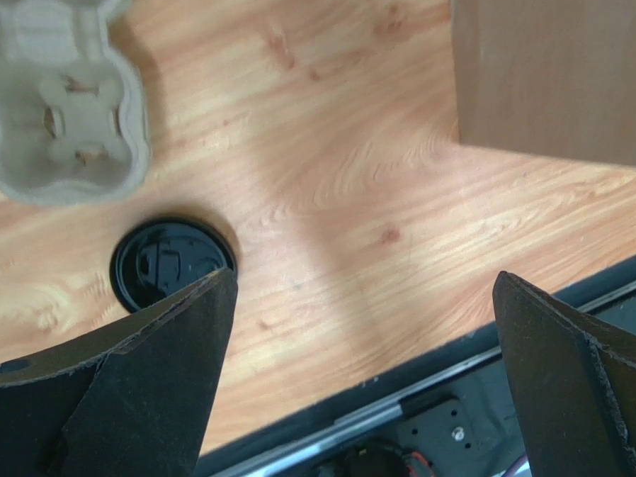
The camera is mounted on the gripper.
### Measure the sideways offset of the pulp cup carrier at (x=52, y=83) from the jaws.
Left by 21.5 cm.

### How far forward is the pulp cup carrier at (x=52, y=83), measured from the fingertips along where the gripper points?
19.0 cm.

